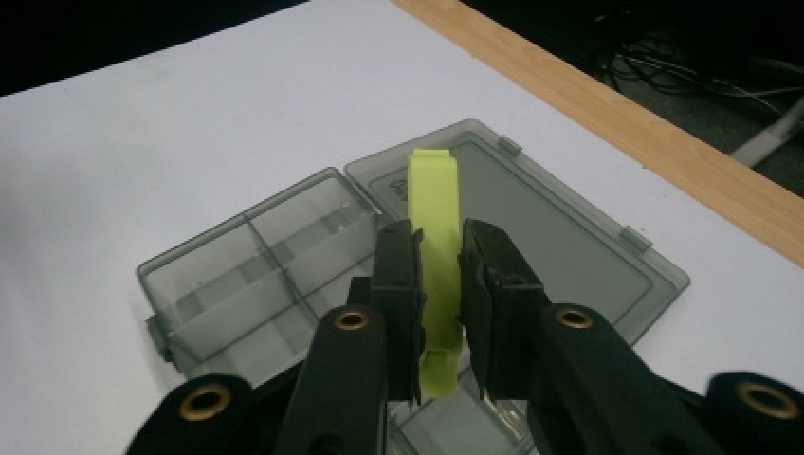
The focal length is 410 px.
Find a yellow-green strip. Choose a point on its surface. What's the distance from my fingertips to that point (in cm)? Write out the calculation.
Where the fingertips would meet: pixel (433, 259), depth ≈ 11.2 cm
Yellow-green strip: pixel (435, 236), depth ≈ 9.3 cm
Forward = object depth - fingertip depth = 9.3 - 11.2 = -1.9 cm
Right of the fingertips ≈ -0.1 cm
Down from the fingertips ≈ -0.7 cm
Distance = √(forward² + right² + down²) = √((-1.9)² + (-0.1)² + (-0.7)²) = 2.0 cm
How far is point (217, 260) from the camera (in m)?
0.256
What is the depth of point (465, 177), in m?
0.314
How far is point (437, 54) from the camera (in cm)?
42.9
